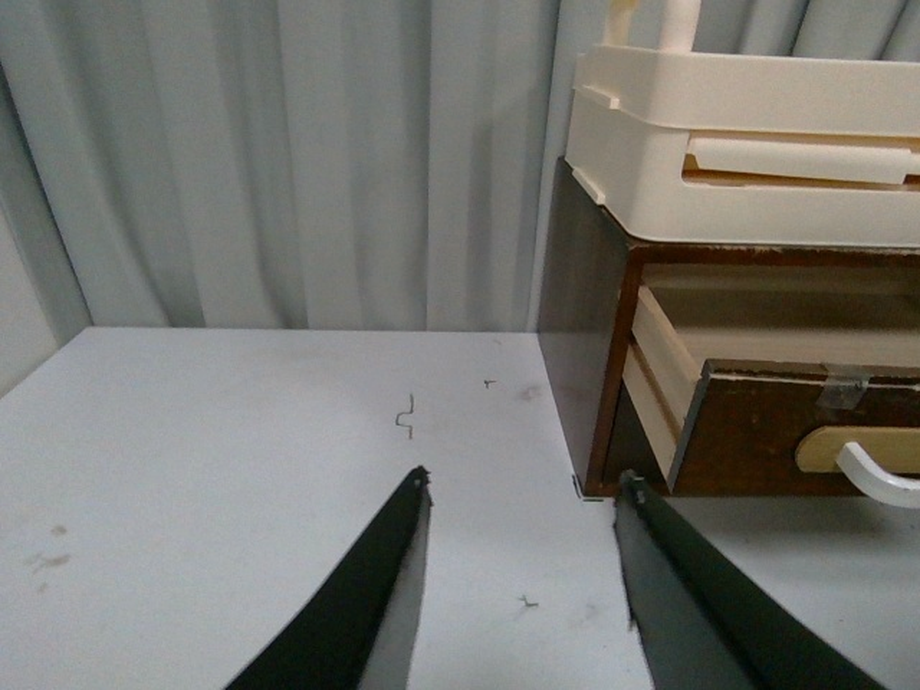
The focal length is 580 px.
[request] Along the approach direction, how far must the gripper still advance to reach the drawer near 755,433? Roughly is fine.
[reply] 5 inches.
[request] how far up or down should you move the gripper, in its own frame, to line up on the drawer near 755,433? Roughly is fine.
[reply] Down 4 inches.
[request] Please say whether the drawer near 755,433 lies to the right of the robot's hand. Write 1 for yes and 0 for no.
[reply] 1
